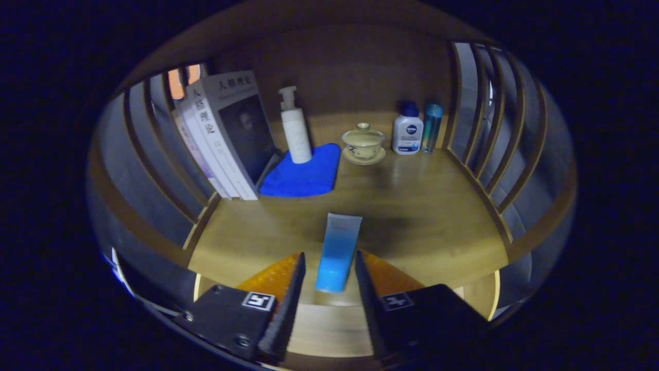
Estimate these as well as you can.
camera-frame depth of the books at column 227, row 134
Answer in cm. 19.8 centimeters
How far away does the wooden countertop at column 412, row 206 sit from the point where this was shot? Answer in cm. 23.5 centimeters
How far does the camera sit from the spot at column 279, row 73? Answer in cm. 24.0 centimeters
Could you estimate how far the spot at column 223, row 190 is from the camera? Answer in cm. 27.7 centimeters
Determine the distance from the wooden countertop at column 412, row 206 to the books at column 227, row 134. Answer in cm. 31.0 centimeters
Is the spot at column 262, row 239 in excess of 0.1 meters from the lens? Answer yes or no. yes
